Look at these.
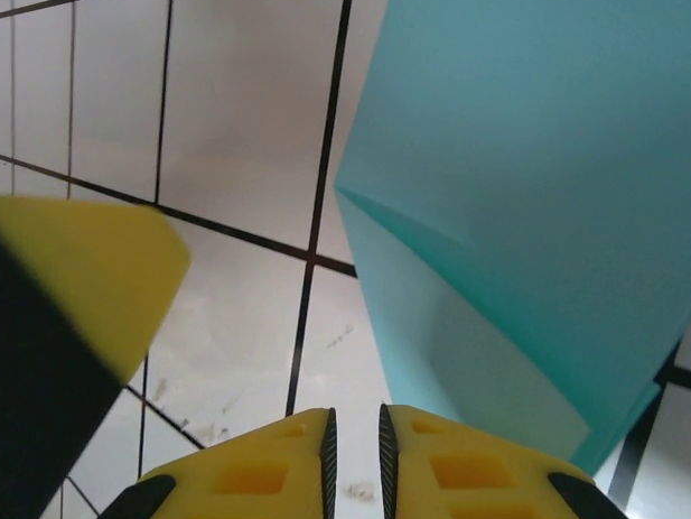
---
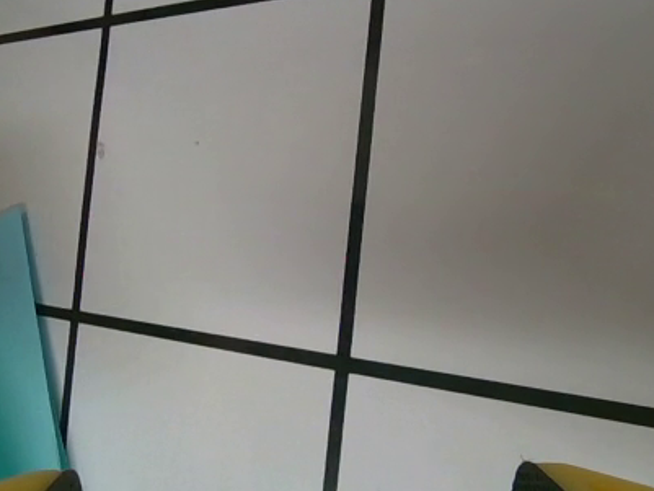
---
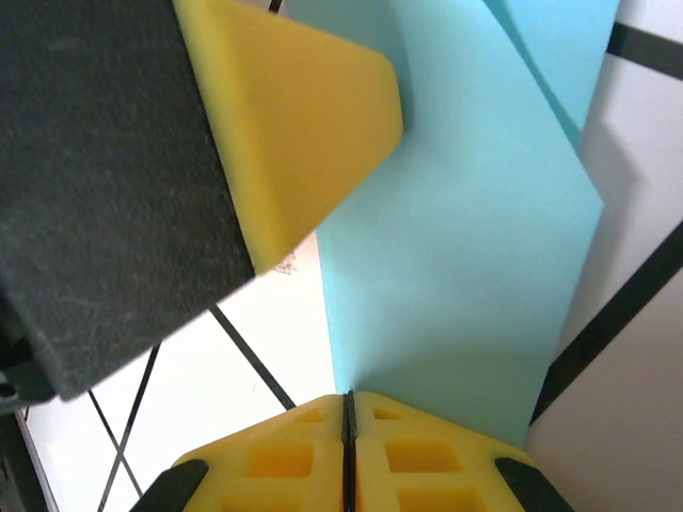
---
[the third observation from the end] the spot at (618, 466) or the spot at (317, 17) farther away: the spot at (317, 17)
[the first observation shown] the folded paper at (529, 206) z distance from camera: 4.1 inches
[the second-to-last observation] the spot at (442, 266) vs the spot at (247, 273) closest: the spot at (442, 266)
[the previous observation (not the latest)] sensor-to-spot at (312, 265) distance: 6.7 inches
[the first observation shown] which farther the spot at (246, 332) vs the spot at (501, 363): the spot at (246, 332)
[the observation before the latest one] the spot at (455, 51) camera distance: 6.2 inches
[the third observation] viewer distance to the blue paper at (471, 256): 3.0 inches
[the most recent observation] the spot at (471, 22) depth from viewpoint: 2.8 inches
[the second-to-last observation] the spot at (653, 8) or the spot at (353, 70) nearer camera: the spot at (653, 8)
